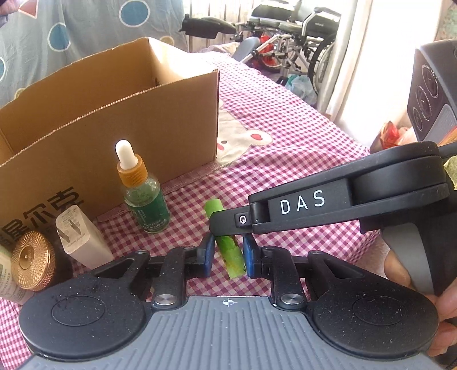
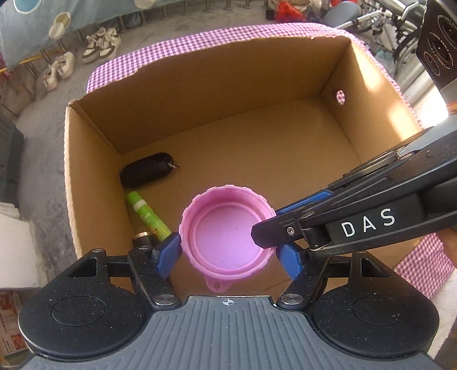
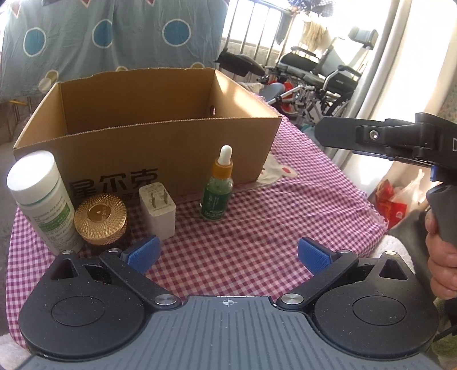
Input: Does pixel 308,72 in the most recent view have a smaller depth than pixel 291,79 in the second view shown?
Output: no
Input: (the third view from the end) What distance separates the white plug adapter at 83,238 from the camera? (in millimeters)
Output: around 129mm
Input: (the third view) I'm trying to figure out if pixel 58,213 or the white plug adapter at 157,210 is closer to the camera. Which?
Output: pixel 58,213
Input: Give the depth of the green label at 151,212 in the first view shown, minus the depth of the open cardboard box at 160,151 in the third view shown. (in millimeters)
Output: -45mm
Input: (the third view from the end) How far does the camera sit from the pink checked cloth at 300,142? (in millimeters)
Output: around 277mm
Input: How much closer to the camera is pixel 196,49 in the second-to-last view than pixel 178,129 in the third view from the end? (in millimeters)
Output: 29mm
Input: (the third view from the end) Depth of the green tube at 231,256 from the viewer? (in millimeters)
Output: around 143mm
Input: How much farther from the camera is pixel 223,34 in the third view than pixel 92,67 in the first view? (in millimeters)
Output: 1097mm
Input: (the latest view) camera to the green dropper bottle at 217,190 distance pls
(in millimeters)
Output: around 218mm
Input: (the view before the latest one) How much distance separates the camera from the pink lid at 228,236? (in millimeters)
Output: around 150mm
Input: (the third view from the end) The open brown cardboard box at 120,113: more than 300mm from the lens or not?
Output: no
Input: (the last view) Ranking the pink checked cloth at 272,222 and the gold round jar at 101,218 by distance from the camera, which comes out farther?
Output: the pink checked cloth
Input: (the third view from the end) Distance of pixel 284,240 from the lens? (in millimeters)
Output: around 188mm
